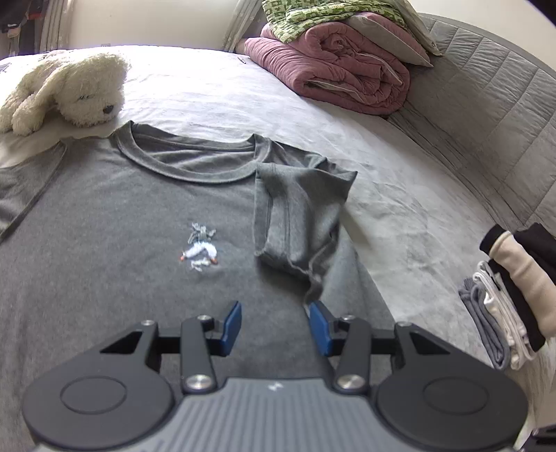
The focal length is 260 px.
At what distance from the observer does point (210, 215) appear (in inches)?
9.52

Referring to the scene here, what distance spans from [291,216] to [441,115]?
35.06 inches

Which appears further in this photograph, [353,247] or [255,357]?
[353,247]

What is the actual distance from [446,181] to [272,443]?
78.5cm

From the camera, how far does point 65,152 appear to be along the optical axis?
0.723 ft

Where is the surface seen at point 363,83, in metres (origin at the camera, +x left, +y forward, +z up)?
(-0.322, 0.774, 0.589)

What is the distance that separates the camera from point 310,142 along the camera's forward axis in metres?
0.455

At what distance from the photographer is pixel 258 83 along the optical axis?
0.674 m

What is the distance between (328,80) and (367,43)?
229 mm

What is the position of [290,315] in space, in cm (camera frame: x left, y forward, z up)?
(-1.2, 19.4, -5.4)

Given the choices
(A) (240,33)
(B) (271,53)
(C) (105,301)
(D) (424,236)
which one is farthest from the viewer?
(A) (240,33)

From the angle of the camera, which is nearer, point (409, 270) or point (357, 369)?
point (357, 369)

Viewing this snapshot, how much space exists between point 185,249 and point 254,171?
0.148 meters

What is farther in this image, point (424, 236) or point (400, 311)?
point (424, 236)

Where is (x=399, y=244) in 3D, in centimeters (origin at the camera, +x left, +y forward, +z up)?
(-16.8, 32.3, 0.1)

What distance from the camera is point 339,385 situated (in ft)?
0.200

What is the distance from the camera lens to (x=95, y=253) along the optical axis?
16.9cm

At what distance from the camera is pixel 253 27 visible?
61.97 inches

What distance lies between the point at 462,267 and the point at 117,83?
62.6cm

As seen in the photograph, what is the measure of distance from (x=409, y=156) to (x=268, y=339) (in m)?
0.674

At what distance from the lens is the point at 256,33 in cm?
162.4

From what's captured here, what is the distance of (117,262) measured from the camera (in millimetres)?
173

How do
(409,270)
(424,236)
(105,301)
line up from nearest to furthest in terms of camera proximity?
(105,301) → (409,270) → (424,236)
